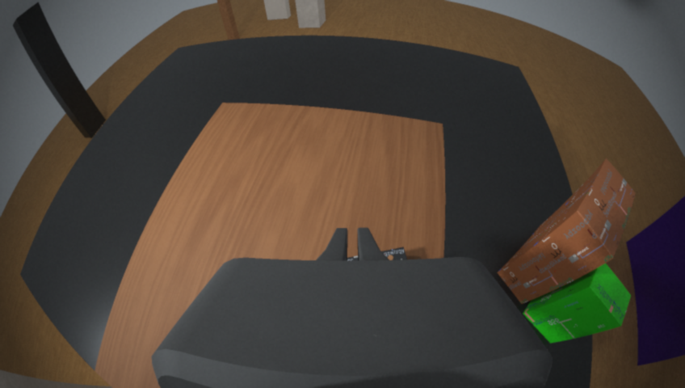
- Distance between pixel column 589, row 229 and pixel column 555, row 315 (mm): 114
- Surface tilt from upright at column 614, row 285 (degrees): 90
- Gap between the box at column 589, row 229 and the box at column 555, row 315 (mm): 5
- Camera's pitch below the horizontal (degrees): 57
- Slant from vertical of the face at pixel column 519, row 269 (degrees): 0
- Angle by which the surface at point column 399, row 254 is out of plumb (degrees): 90
